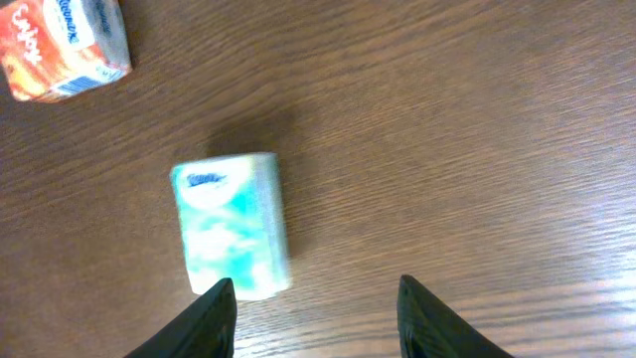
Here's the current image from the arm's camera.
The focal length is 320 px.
Q1. Which one is more distant from the lens: pixel <77, 213> or pixel <517, 107>? Use a full sentence.
A1. Of pixel <77, 213> and pixel <517, 107>, the more distant from the viewpoint is pixel <77, 213>.

Q2. Compute the depth of pixel <306, 199> in camera coordinates. Give it in mm. Use a full sentence.
A2. In this image, the depth of pixel <306, 199> is roughly 186mm.

Q3. Judge whether pixel <361, 157> lies more than 300mm away from the camera. Write 1 for yes and 0 for no.
A3. 0

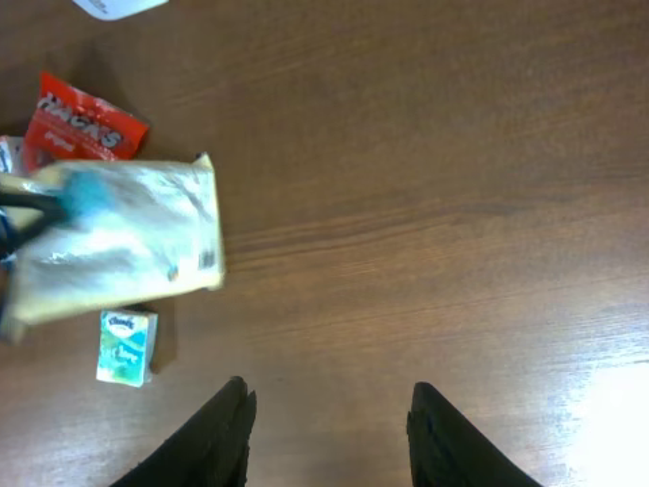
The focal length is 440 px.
Q4. Which one is more distant from the lens: pixel <96, 48> or pixel <586, 94>? Use a full sentence.
A4. Of pixel <96, 48> and pixel <586, 94>, the more distant from the viewpoint is pixel <96, 48>.

Q5. Compute the depth of pixel <498, 348> in camera coordinates. Give it in mm. Use a full sentence.
A5. In this image, the depth of pixel <498, 348> is roughly 401mm.

Q6. Judge whether pixel <509, 84> lies more than 880mm away from the camera. Write 1 for yes and 0 for no.
A6. 0

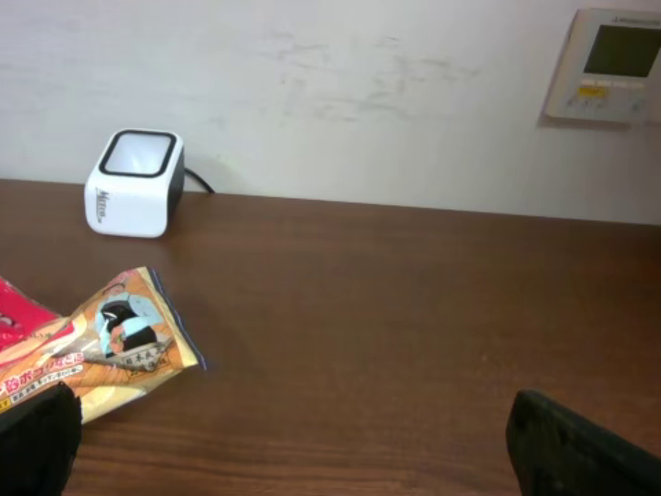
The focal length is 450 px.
Q7. Which one is more distant from the lens: pixel <157, 36> or pixel <150, 368>? Use a full sentence.
A7. Of pixel <157, 36> and pixel <150, 368>, the more distant from the viewpoint is pixel <157, 36>.

Q8. Compute the depth of pixel <342, 422> in camera coordinates. Give it in mm. Use a full sentence.
A8. In this image, the depth of pixel <342, 422> is roughly 303mm.

Q9. Judge whether pixel <526, 229> lies more than 900mm away from the camera. Write 1 for yes and 0 for no.
A9. 0

